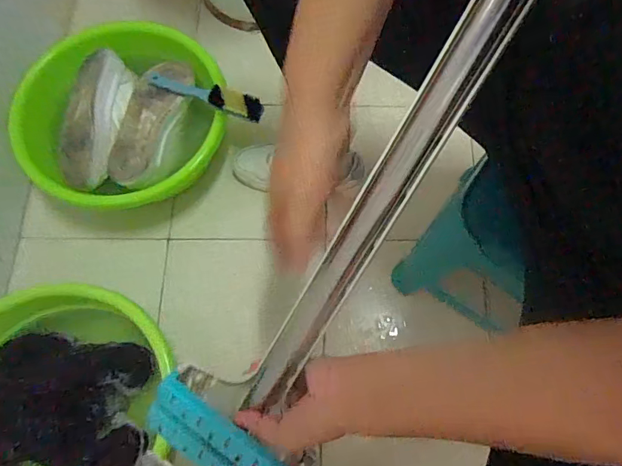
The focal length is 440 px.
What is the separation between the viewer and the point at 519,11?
25.3 centimetres

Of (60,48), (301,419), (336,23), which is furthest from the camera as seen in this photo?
(60,48)

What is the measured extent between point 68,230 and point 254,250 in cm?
33.4

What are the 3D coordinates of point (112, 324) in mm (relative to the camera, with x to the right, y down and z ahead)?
(-330, 153, 769)

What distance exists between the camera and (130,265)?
2.751 ft

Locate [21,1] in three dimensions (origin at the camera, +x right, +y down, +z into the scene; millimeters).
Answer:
(-617, -498, 1005)

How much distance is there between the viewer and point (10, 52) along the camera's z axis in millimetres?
1064

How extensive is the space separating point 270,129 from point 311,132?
1.986 ft

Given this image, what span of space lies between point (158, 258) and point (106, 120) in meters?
0.26

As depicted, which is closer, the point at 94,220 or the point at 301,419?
the point at 301,419

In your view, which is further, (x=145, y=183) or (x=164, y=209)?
(x=164, y=209)

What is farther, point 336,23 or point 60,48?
point 60,48

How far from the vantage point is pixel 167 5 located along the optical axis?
44.07 inches

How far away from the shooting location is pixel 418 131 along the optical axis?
0.30 meters

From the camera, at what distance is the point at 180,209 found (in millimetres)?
886

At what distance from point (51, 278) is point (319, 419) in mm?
631

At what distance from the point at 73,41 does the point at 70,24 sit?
1.188 feet

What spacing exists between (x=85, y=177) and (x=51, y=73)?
0.586 feet

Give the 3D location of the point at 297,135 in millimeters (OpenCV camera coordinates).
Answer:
(-9, -68, 310)

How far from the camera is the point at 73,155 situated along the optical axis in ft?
2.51

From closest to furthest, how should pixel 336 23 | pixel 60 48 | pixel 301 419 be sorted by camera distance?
pixel 336 23 < pixel 301 419 < pixel 60 48

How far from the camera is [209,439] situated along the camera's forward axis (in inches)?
16.31

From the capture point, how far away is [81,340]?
74.8cm
